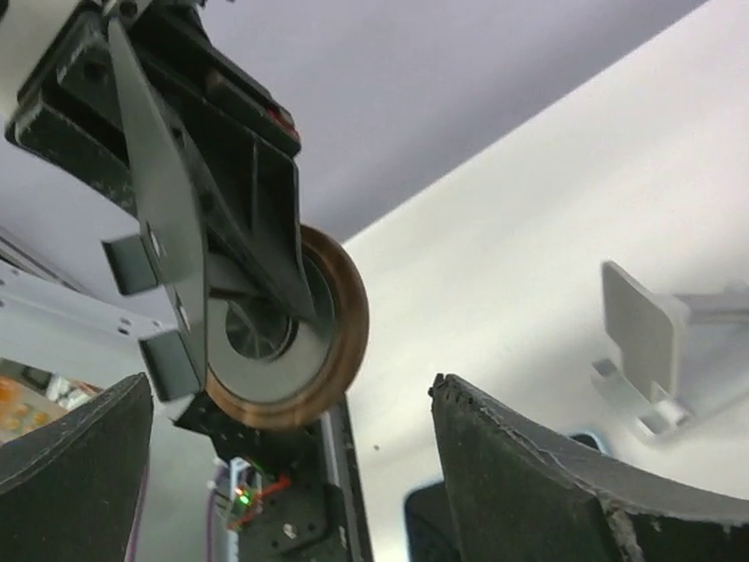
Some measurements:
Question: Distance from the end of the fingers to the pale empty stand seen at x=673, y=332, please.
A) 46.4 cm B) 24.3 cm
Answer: B

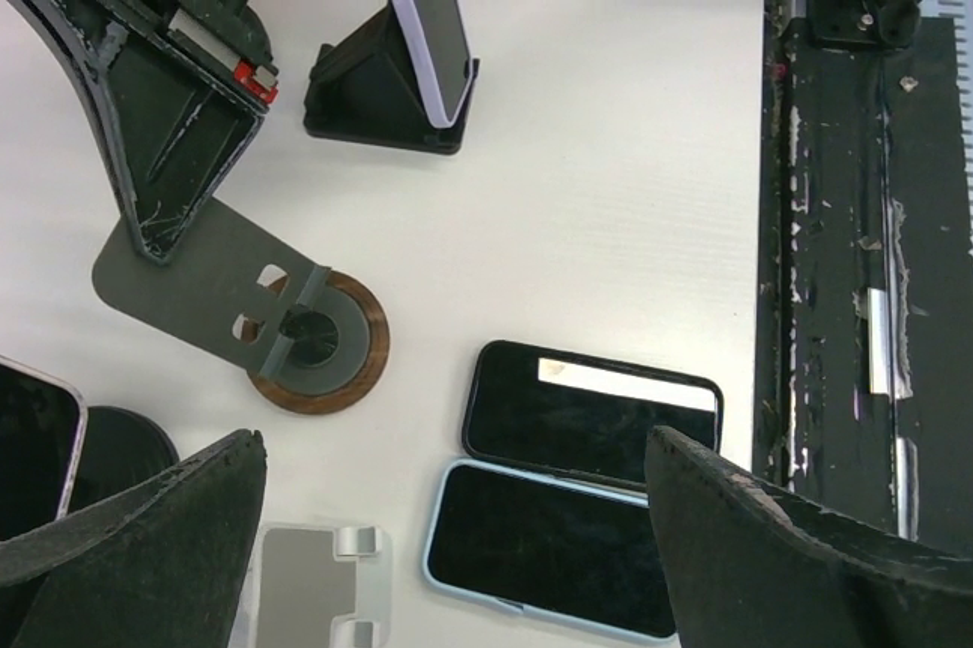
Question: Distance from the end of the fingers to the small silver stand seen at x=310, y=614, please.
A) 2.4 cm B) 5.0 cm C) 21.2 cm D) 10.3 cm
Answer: C

